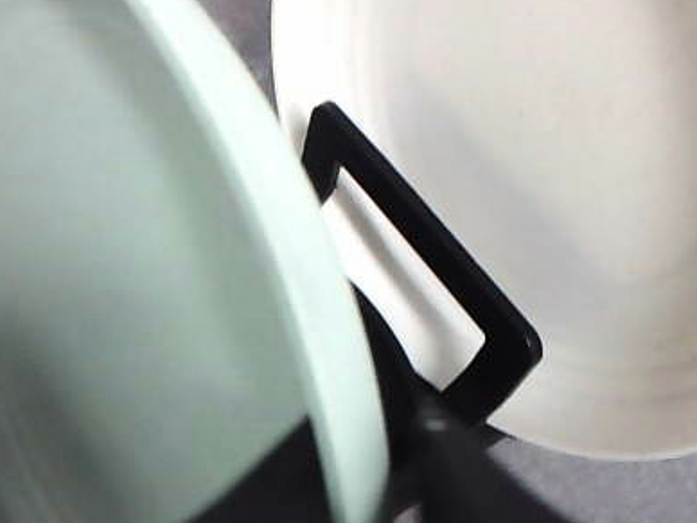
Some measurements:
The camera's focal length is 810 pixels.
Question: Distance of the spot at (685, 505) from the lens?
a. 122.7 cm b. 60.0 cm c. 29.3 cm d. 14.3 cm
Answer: c.

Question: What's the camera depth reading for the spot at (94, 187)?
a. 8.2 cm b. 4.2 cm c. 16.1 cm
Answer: c.

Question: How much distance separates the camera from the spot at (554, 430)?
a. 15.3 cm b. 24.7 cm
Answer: b.

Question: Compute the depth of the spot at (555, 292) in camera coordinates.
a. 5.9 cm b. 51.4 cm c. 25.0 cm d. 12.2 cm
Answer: c.

